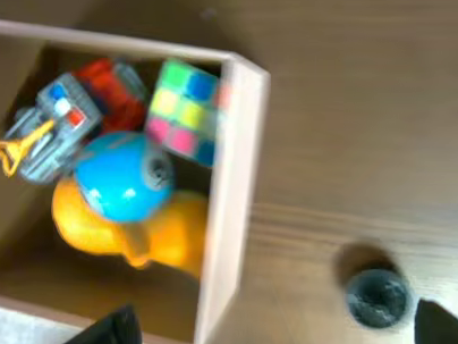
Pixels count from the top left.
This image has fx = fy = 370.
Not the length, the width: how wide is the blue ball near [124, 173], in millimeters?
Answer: approx. 58 mm
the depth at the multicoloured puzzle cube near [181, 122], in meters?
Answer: approx. 0.248 m
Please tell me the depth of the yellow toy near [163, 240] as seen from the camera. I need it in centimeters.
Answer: approx. 25.5 cm
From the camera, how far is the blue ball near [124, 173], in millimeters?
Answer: approx. 231 mm
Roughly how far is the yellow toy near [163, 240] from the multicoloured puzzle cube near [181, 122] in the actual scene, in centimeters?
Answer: approx. 8.2 cm
